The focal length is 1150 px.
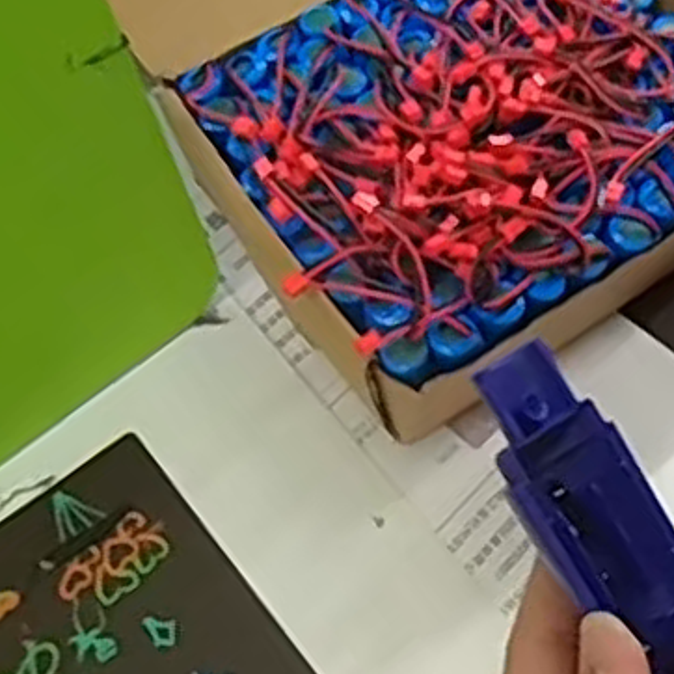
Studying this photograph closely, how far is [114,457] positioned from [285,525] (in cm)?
6.1

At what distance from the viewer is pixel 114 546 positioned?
0.368 meters

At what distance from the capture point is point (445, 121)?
1.163 ft

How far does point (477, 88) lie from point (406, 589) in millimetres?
158

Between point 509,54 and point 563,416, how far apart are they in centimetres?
13.2

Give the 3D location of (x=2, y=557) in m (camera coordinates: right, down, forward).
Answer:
(-0.102, 0.068, 0.369)

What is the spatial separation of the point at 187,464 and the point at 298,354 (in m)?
0.052

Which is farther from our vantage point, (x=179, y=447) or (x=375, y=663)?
(x=179, y=447)

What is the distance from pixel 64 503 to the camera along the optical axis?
0.376 metres

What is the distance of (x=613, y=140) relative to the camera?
0.350 m

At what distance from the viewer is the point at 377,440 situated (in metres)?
0.377

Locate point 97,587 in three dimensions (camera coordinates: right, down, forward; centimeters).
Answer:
(-7.2, 7.6, 36.2)

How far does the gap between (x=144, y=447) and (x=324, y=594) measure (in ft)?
0.252

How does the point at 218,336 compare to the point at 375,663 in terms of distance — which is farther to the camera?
the point at 218,336

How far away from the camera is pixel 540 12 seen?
38.0cm

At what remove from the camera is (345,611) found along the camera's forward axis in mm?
352

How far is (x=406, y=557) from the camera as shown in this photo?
0.359 m

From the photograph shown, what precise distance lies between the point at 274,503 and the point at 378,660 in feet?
0.195

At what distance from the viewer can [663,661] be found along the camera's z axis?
298 mm

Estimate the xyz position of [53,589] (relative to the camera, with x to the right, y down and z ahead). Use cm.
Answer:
(-8.6, 7.6, 36.3)
